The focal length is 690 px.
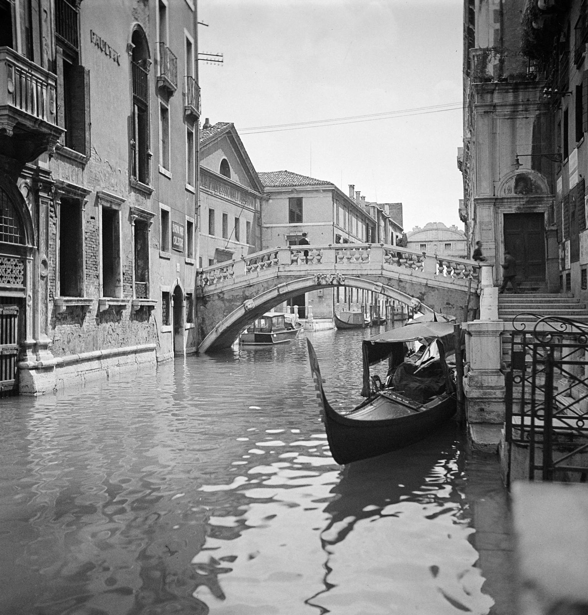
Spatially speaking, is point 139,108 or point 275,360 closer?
point 139,108

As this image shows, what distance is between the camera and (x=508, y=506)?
5.41 meters

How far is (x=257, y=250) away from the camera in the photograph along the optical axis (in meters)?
33.2

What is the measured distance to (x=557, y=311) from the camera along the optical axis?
11.0 metres

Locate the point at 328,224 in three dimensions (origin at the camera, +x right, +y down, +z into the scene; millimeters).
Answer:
(1860, -4405, 36656)

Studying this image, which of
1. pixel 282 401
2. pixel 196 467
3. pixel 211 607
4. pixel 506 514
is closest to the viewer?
pixel 211 607

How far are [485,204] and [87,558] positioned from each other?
13.2 meters

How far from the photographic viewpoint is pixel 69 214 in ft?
41.5

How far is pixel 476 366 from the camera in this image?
289 inches

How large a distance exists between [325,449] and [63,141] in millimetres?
7733

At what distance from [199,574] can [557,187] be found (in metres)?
12.5

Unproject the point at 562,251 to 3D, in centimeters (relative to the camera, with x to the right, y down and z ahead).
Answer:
(534, -110, 1370)

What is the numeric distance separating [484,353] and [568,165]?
664 centimetres

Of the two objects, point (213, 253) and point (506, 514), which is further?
point (213, 253)

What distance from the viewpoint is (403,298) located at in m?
17.4

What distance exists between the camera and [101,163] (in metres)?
13.4

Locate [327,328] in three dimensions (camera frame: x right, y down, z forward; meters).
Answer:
(1.75, 1.10, 36.16)

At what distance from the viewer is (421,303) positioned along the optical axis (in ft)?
56.0

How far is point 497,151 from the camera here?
51.1 feet

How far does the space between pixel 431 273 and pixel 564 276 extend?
4.06 meters

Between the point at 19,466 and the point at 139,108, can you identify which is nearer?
the point at 19,466

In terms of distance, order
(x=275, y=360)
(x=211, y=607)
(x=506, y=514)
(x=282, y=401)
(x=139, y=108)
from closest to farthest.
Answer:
(x=211, y=607), (x=506, y=514), (x=282, y=401), (x=139, y=108), (x=275, y=360)

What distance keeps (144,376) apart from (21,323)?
12.7ft
